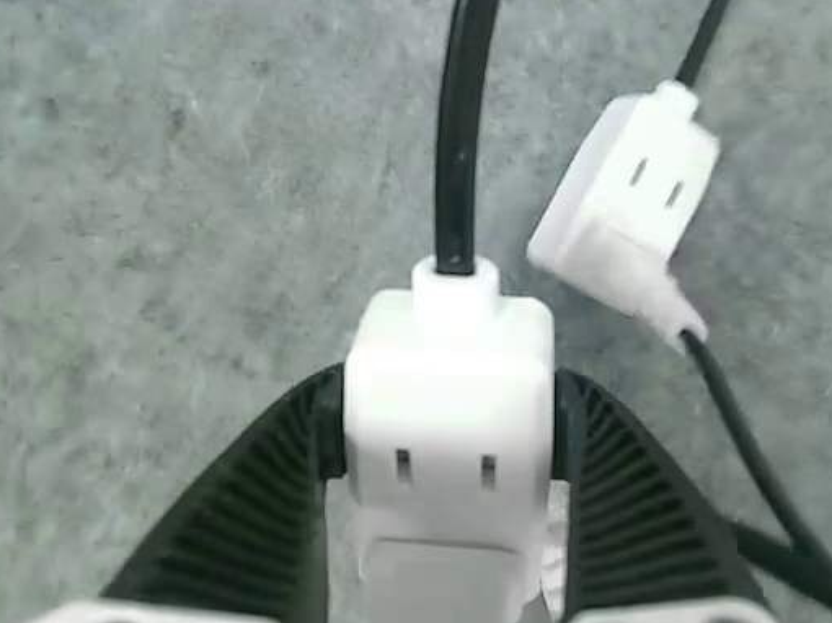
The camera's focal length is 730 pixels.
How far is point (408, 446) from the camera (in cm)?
11.5
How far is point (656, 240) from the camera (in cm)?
18.4
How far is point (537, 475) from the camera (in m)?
0.12
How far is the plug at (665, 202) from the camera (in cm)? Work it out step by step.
Physical size ≈ 5.2 cm
Edge pixels: (606, 303), (707, 132)
Apparent size = √((707 - 606)² + (303 - 132)²) = 199 px
Depth = focal length × physical size / apparent size = 730 × 5.2 / 199 = 19.1 cm
